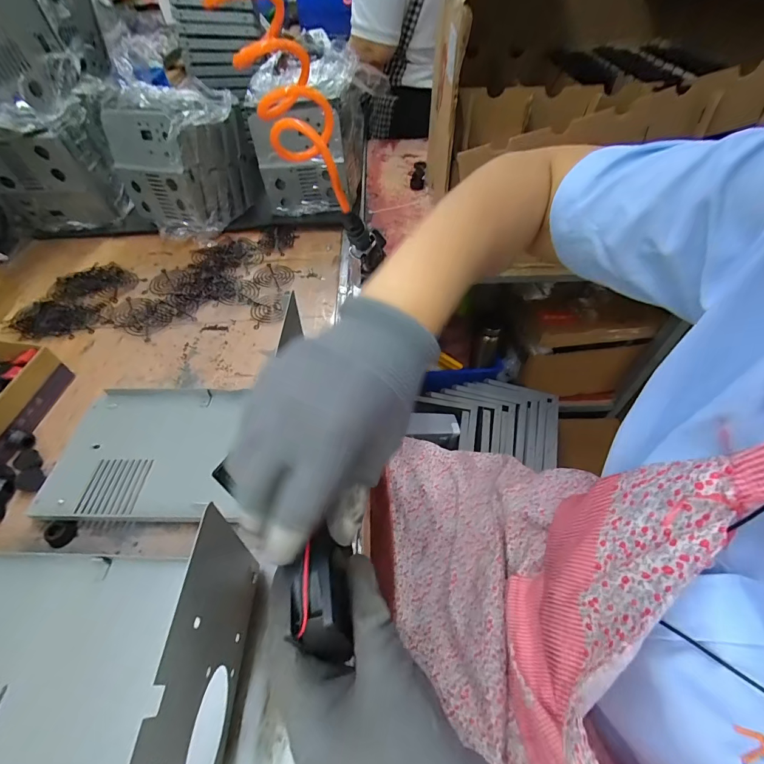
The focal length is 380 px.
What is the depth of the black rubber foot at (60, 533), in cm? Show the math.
Opposite edges: (43, 535), (77, 535)
True span ≈ 3.4 cm
Apparent span = 77 − 43 = 34 px
Distance from the camera = focal length × true span / apparent span = 380 × 3.4 / 34 = 38.0 cm
